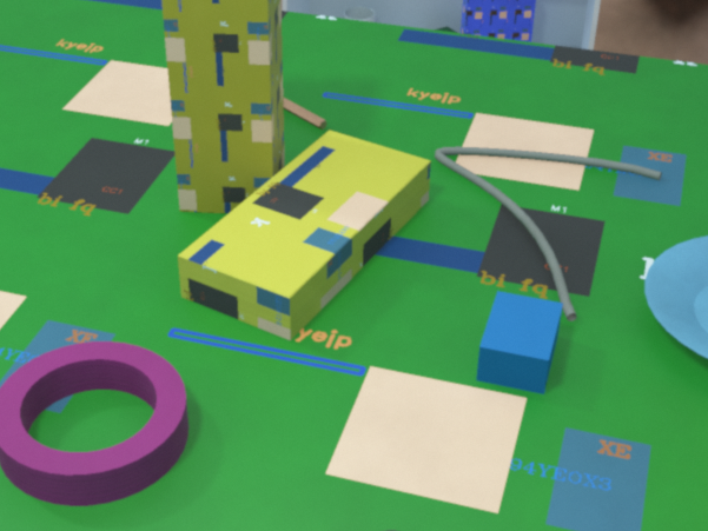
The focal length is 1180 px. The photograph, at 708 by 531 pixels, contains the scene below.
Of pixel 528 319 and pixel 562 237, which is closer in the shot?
pixel 528 319

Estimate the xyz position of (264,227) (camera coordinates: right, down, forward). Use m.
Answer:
(-0.059, -0.025, 0.781)

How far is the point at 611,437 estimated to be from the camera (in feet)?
2.227

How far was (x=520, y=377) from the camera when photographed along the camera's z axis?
2.311 feet

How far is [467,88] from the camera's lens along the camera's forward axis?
101.5 centimetres

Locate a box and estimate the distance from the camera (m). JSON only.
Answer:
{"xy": [304, 233], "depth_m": 0.776}

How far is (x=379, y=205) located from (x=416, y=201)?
5.6cm

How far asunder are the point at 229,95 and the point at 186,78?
0.031 m

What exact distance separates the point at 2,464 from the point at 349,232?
26.8cm

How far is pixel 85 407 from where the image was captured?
2.263 ft

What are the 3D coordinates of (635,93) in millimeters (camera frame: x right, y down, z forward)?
(238, -145, 1011)

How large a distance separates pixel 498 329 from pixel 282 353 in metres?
0.134

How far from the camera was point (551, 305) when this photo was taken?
0.733m

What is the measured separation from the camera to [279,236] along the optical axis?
773mm

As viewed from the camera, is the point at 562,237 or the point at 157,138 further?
the point at 157,138

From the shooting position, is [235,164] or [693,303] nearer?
[693,303]

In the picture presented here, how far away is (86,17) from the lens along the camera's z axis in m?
1.125

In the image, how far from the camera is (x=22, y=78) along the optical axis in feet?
3.354
